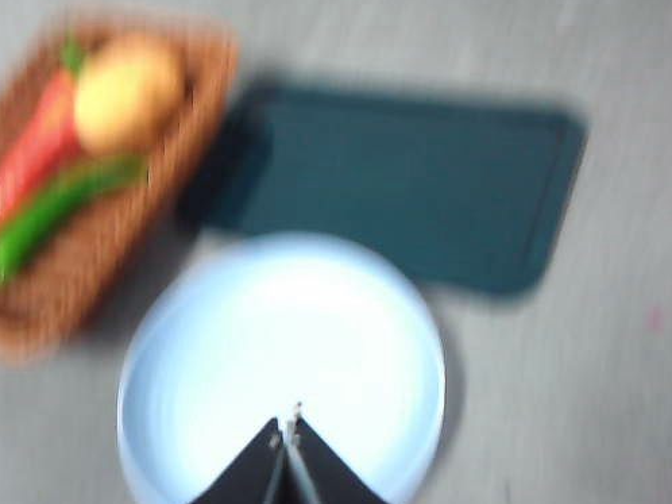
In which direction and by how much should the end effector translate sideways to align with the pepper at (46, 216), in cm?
17.6 cm to the left
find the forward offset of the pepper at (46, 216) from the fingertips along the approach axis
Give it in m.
0.341 m
